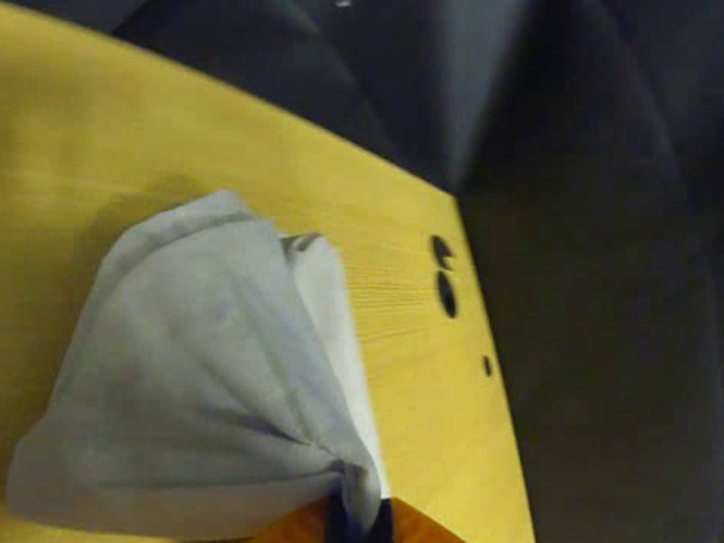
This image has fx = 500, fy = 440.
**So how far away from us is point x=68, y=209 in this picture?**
18cm.

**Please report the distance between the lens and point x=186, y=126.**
26cm.

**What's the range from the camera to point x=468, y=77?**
46cm.

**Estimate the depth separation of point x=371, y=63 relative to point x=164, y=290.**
32cm.

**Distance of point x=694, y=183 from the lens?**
38cm.

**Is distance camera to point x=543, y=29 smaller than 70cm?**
Yep.

